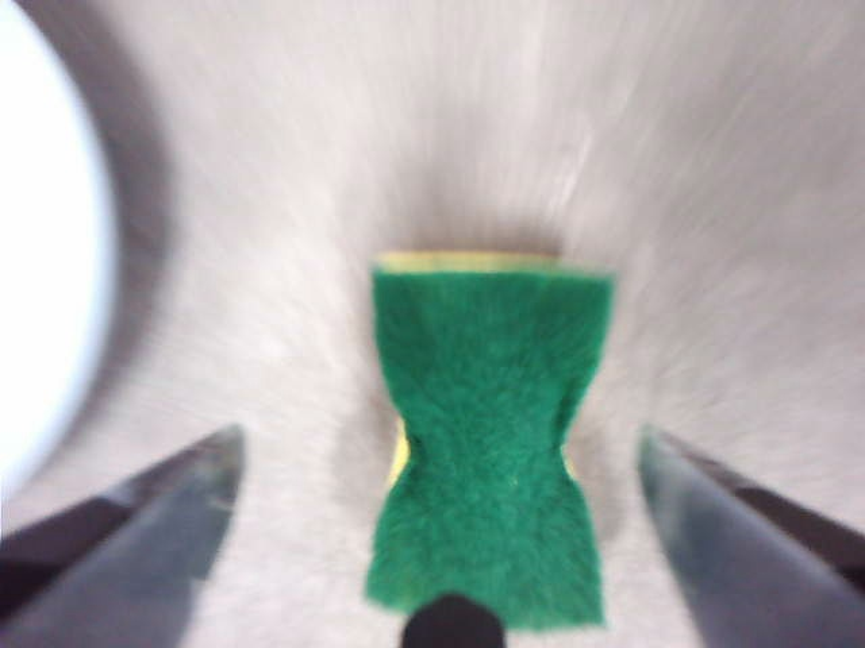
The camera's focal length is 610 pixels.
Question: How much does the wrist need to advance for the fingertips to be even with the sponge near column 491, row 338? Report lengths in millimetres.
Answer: 35 millimetres.

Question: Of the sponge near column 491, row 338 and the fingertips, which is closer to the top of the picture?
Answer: The sponge near column 491, row 338.

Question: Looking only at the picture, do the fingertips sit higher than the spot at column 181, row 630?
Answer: Yes.

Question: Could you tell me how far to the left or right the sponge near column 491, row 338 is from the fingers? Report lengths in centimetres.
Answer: Right: 1.3 centimetres.

